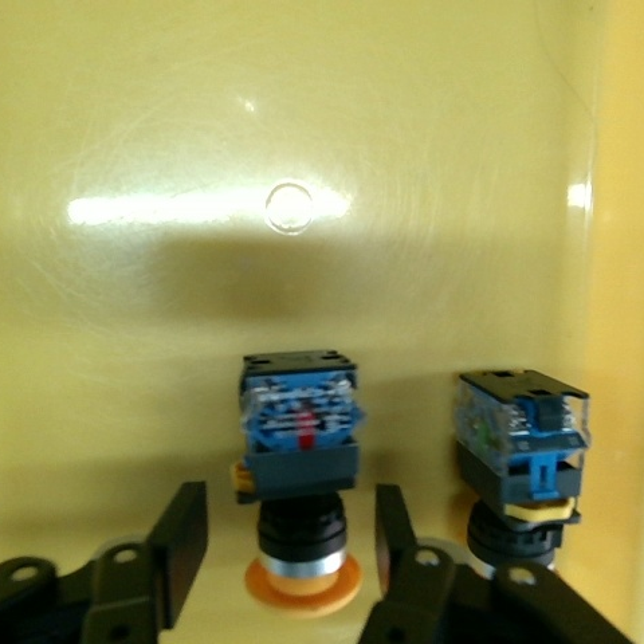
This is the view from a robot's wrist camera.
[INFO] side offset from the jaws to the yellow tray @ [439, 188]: Right 5 cm
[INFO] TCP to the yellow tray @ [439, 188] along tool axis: 3 cm
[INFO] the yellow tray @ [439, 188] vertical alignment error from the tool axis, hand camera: Up 10 cm
